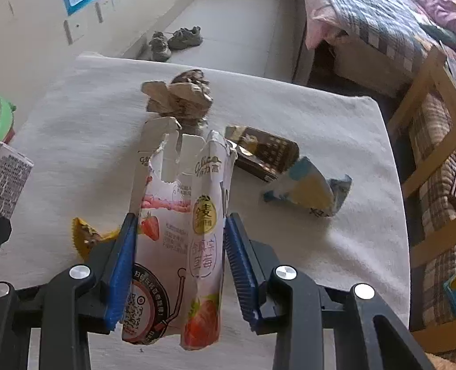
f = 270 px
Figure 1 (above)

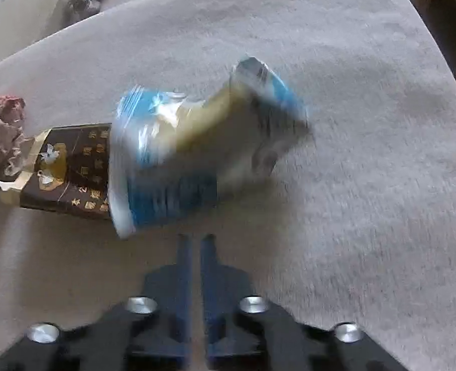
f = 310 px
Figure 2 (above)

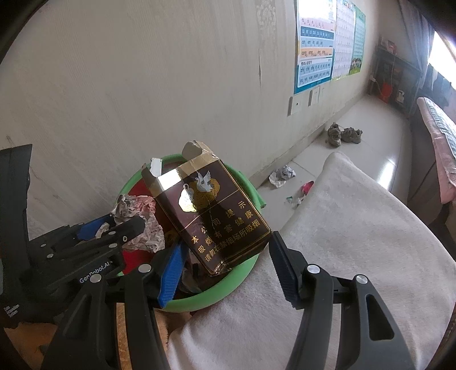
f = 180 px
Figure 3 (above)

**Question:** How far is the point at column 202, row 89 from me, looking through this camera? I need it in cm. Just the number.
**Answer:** 34.2

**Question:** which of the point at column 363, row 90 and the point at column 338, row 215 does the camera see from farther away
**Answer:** point at column 363, row 90

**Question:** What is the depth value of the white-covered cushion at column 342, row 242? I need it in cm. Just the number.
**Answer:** 20.5

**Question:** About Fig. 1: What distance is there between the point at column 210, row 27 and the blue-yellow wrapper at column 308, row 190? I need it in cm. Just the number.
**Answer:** 139.2

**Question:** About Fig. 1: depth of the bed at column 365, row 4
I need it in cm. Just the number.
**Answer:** 61.4

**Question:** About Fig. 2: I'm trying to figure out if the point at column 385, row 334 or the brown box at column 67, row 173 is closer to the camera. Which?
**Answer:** point at column 385, row 334

